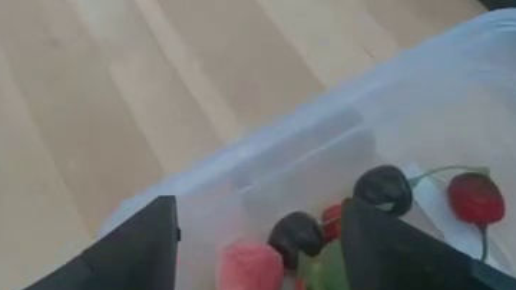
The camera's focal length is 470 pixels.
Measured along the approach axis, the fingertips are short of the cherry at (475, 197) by 8 cm.
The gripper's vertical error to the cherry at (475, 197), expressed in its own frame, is 3 cm down.
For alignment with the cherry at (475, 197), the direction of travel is right.
